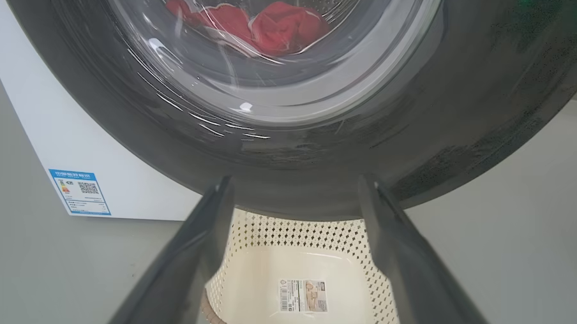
point (492, 223) z distance from camera (cm):
71.6
camera proximity point (490, 280) vs point (551, 182):
point (490, 280)
point (282, 238) depth from viewpoint (cm):
58.4
distance from camera to point (43, 0) (cm):
29.0
point (240, 224) depth value (cm):
53.7
point (282, 284) depth from viewpoint (cm):
54.5
